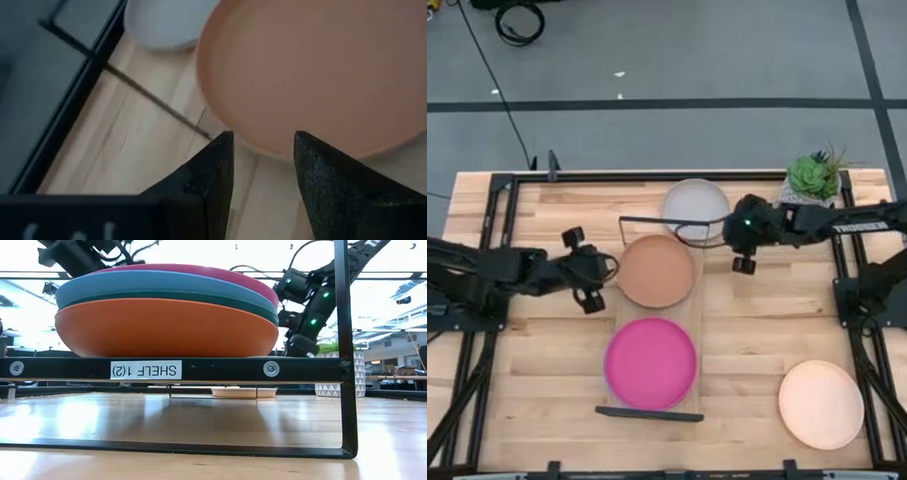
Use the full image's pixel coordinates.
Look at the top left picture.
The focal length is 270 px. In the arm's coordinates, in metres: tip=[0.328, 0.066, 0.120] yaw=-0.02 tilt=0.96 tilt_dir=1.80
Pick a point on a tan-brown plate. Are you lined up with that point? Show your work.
Tan-brown plate: at (335, 46)
Going straight down, the gripper lands at: (302, 193)
Offset right in the image ≈ 0.039 m
Offset up in the image ≈ 0.110 m
Image right, in the arm's axes = (cos(yaw), sin(yaw)) = (cos(-0.02), sin(-0.02)) = (1.000, -0.020)
Image up, in the arm's axes = (-sin(yaw), cos(yaw)) = (0.020, 1.000)
Move = offset right × image right + offset up × image up = 0.039 × (1.000, -0.020) + 0.110 × (0.020, 1.000) = (0.041, 0.109) m
Target = tip + move = (0.328, 0.066) + (0.041, 0.109) = (0.369, 0.175) m
Length of the move = √(0.041² + 0.109²) = 0.116 m
Lined up (within 0.02 m)? 0.116 ≥ 0.02, so no
